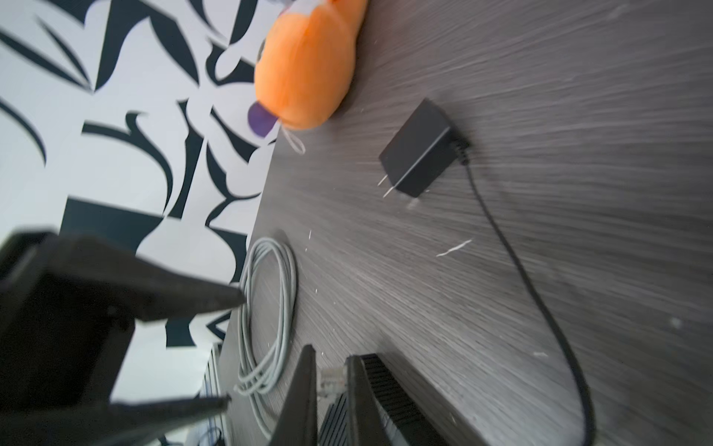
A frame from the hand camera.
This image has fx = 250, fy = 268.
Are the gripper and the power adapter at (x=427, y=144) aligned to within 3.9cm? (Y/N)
N
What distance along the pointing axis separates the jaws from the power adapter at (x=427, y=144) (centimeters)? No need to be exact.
Roughly 10cm
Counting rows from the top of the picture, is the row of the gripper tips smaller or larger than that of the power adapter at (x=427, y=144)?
Larger
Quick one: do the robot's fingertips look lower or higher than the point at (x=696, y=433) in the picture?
Higher
